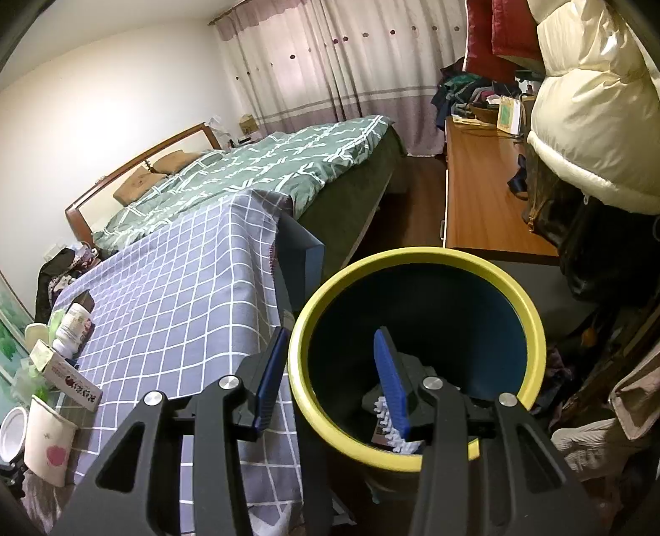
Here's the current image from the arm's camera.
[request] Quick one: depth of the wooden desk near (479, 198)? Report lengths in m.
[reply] 0.58
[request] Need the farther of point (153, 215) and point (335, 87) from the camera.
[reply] point (335, 87)
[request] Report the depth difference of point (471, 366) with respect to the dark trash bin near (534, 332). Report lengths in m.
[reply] 0.11
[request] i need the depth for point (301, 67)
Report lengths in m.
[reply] 2.30
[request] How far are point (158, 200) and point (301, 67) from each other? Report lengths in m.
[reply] 2.16
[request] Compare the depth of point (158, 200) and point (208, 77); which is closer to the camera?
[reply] point (158, 200)
